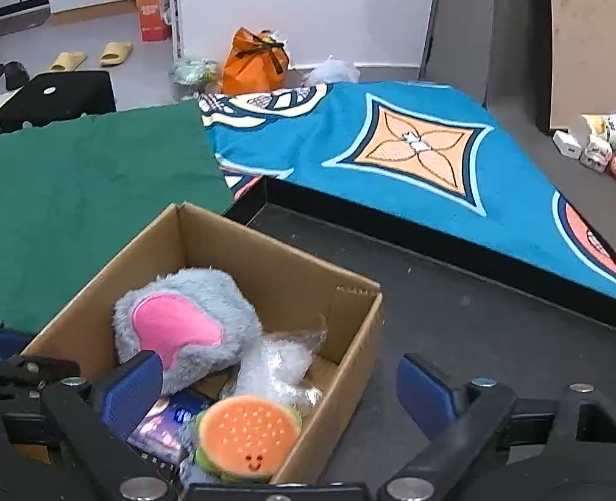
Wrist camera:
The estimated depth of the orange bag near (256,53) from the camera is 1.27 meters.
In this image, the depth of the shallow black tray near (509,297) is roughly 0.37 meters.
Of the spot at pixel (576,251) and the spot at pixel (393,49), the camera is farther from the spot at pixel (393,49).
